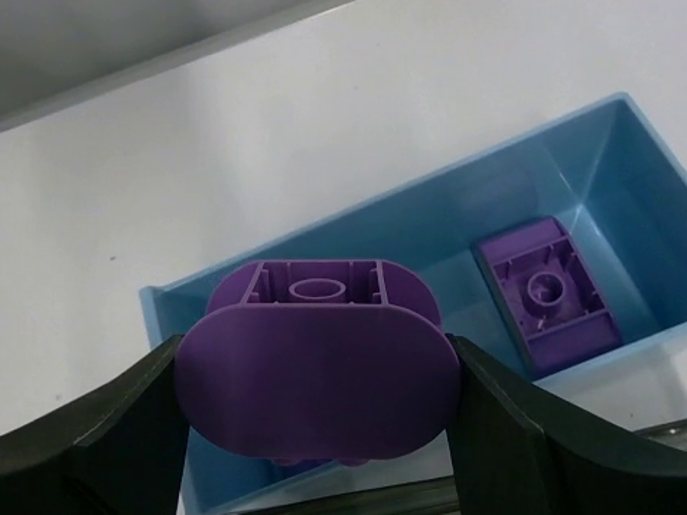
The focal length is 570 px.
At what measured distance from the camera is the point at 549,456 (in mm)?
79

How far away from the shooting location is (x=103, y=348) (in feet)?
0.86

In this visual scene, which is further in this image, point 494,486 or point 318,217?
point 318,217

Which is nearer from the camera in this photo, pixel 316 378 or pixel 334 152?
pixel 316 378

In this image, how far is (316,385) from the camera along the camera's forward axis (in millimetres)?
121

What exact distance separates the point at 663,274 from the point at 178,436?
165 millimetres

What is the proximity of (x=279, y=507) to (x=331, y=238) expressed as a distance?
8.5 cm

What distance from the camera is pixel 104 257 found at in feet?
0.92

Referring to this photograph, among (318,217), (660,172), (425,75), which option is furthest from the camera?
(425,75)

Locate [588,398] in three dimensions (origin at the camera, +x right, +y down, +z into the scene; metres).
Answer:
(0.091, 0.053, 0.212)

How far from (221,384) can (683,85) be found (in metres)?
0.25

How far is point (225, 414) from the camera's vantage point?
4.87 inches

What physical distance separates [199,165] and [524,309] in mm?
177

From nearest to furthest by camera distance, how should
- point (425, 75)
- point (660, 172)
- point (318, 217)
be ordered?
point (660, 172) < point (318, 217) < point (425, 75)

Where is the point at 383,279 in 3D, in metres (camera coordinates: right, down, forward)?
(0.009, 0.005, 0.130)

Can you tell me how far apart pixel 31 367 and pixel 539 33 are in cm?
29.5

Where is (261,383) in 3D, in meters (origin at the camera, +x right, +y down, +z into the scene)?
(-0.018, 0.027, 0.121)

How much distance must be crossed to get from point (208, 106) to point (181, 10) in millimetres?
142

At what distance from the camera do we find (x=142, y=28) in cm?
40.9

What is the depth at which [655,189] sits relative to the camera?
18.0 centimetres

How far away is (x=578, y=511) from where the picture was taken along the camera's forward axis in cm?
7.0

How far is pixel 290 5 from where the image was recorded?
0.42m
